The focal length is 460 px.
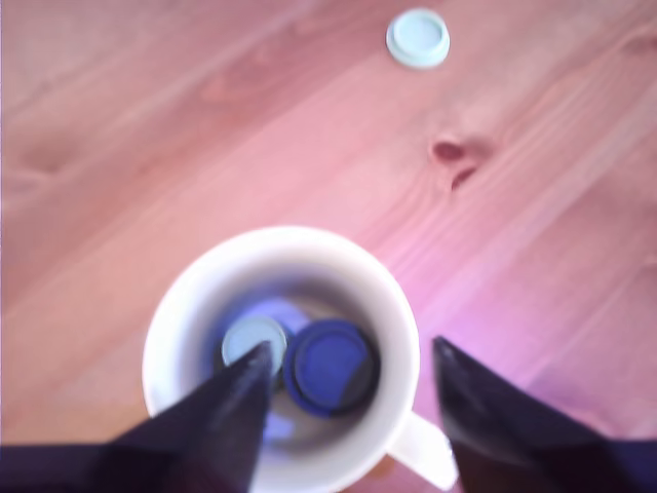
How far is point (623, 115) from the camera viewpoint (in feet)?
0.870

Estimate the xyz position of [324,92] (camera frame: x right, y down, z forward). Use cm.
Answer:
(-0.4, -8.9, 26.1)

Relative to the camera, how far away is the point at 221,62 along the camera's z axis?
0.265 meters

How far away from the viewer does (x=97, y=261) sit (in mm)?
226

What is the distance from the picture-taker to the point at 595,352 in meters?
0.224

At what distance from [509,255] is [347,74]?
0.135 m

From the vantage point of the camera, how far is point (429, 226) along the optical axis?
9.43 inches

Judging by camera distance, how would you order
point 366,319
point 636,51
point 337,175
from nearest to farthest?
point 366,319 < point 337,175 < point 636,51

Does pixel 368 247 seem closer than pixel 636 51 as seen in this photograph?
Yes

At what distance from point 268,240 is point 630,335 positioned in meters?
0.188

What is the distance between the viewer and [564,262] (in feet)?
0.777

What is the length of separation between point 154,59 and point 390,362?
22.0cm

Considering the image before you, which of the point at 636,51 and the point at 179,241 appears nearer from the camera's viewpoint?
the point at 179,241

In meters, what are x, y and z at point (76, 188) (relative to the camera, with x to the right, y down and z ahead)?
(-0.130, -0.032, 0.237)

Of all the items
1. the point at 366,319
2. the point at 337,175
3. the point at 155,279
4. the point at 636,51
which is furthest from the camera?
the point at 636,51

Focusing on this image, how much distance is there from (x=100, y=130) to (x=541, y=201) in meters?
0.237

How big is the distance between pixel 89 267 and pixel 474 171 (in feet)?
0.664

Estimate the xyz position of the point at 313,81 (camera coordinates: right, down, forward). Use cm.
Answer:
(-1.0, -9.6, 26.3)

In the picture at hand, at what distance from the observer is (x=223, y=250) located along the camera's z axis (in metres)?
0.148

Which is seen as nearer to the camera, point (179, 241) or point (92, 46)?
point (179, 241)

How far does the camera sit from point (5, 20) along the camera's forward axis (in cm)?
26.8

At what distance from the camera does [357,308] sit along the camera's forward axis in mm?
166

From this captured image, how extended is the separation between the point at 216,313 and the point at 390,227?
0.108 metres
